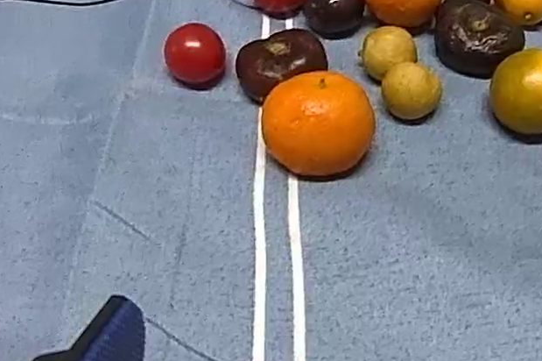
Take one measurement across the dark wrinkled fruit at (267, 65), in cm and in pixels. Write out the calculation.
Actual span: about 4.1 cm
Endpoints: (238, 80), (319, 39)
Span in the image = sqrt((319 - 238)^2 + (80 - 39)^2) = 91 px
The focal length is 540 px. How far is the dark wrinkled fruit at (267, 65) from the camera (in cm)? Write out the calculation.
Distance from the camera = focal length * actual span / span in the image = 540 * 4.1 / 91 = 24.3 cm
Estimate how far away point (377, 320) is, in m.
0.173
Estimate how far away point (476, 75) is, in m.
0.265
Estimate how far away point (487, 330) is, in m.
0.170
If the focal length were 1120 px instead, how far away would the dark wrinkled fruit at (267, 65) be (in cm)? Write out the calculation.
Distance from the camera = focal length * actual span / span in the image = 1120 * 4.1 / 91 = 50.5 cm
